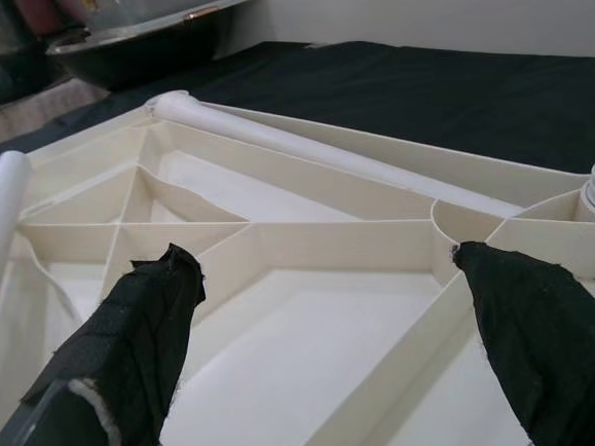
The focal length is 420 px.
Please give distance of the spot at 257,194 from the spot at 498,62. [inches] Digits only.
13.7
Out of the spot at 313,333 and the spot at 169,320, which is closer in?
spot at 169,320
Need the camera-distance difference: the spot at 257,194 minus the spot at 494,351. [inches] Digits only.
8.9
Could you check which is nearer to the camera, the spot at 498,62 or the spot at 257,224?
spot at 257,224
Depth of the spot at 339,267 from the viewer, in inches? Digits only.
8.8
Measure how far the spot at 169,320 and the spot at 313,333 are from each other. [inches] Digits only.
4.9
